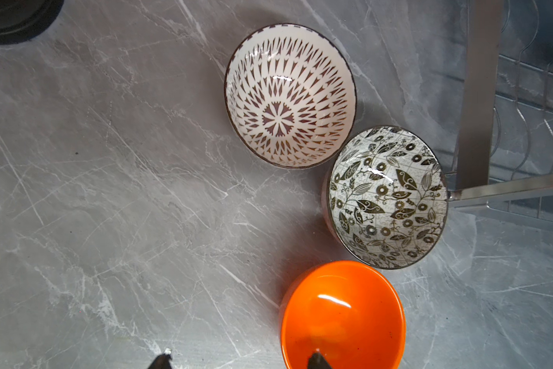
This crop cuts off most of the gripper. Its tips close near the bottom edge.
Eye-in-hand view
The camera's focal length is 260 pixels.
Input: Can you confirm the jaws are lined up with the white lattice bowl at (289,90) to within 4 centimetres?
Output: No.
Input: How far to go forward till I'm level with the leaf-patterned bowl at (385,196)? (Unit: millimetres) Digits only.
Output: 191
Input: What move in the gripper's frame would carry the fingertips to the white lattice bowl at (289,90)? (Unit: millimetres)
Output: right by 47, up by 80, forward by 220
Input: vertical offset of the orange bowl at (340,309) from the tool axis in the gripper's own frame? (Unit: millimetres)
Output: down by 97
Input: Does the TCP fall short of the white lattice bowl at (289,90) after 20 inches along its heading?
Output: No.
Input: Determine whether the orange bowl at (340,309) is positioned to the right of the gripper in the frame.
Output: Yes.
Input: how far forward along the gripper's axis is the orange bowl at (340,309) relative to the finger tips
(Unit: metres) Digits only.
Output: 0.126
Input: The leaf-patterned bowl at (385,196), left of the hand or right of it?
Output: right
